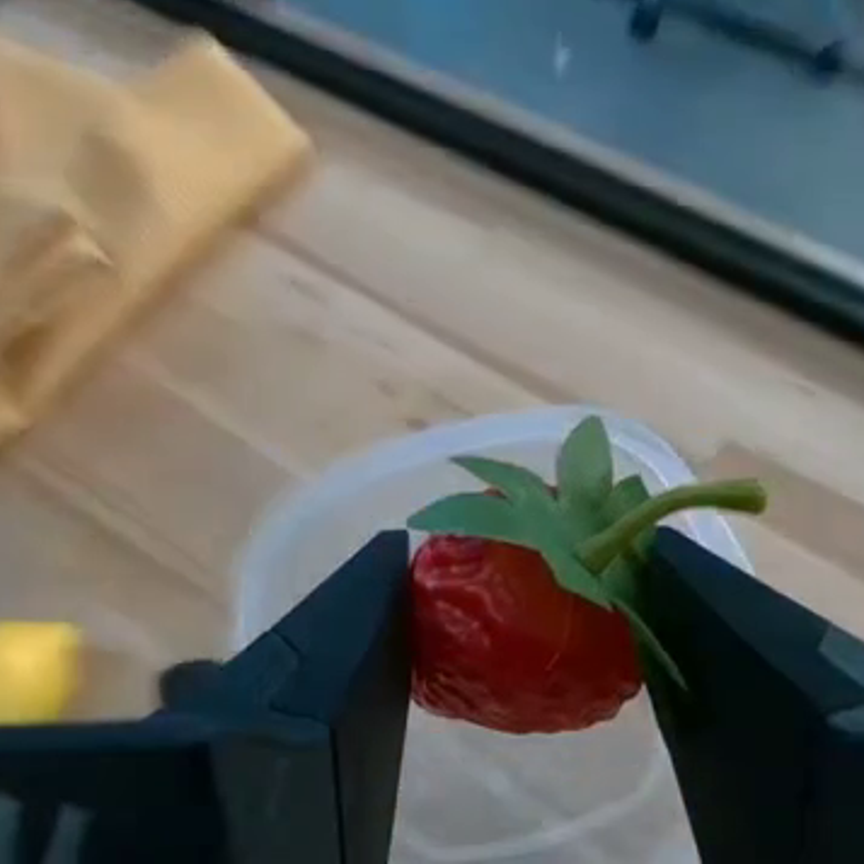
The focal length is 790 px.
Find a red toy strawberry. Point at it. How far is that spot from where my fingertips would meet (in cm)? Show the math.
Where the fingertips would meet: pixel (535, 568), depth ≈ 10.9 cm
Red toy strawberry: pixel (528, 562), depth ≈ 9.3 cm
Ahead = object depth - fingertip depth = 9.3 - 10.9 = -1.6 cm
Right of the fingertips ≈ -0.2 cm
Down from the fingertips ≈ -0.3 cm
Total distance = √(ahead² + right² + down²) = √((-1.6)² + (-0.2)² + (-0.3)²) = 1.6 cm
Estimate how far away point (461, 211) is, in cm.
39.4
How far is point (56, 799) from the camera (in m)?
0.036
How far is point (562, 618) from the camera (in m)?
0.090
